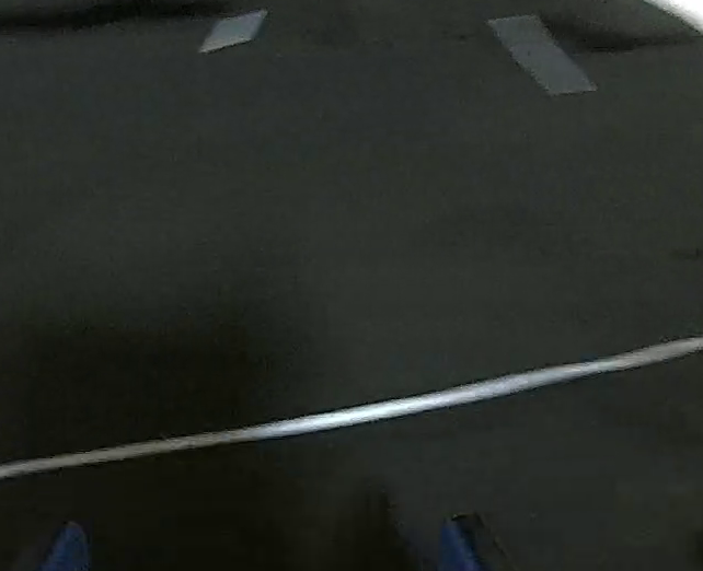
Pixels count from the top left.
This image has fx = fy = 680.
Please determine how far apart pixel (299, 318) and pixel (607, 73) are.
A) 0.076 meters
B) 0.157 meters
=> B
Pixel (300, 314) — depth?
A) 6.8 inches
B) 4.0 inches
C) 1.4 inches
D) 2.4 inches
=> A
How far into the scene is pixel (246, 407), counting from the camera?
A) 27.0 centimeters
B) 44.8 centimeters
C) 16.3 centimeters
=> C
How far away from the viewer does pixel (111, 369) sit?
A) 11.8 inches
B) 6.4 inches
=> B
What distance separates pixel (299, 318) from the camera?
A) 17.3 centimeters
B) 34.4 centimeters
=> A
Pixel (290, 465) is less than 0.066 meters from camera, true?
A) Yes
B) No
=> B
